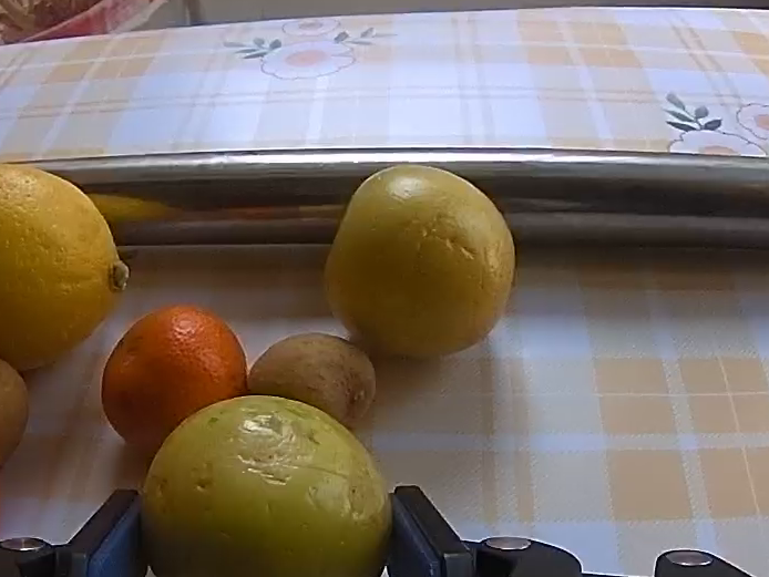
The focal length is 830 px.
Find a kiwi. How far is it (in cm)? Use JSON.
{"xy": [319, 370], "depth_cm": 18.2}
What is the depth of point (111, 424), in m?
0.193
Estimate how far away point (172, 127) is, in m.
0.307
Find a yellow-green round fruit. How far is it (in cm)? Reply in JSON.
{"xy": [264, 500], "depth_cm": 11.9}
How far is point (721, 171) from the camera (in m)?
0.207
